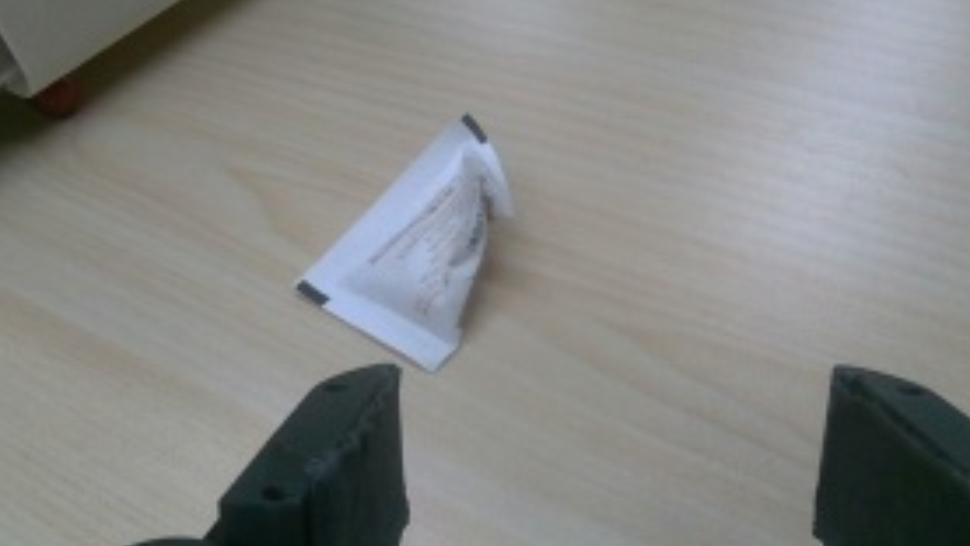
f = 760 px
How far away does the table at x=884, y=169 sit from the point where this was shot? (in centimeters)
23.1 centimeters
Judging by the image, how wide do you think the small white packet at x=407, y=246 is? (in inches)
2.1 inches
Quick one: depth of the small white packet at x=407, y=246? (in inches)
7.9 inches
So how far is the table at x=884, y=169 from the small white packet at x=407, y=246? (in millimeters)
145 millimeters
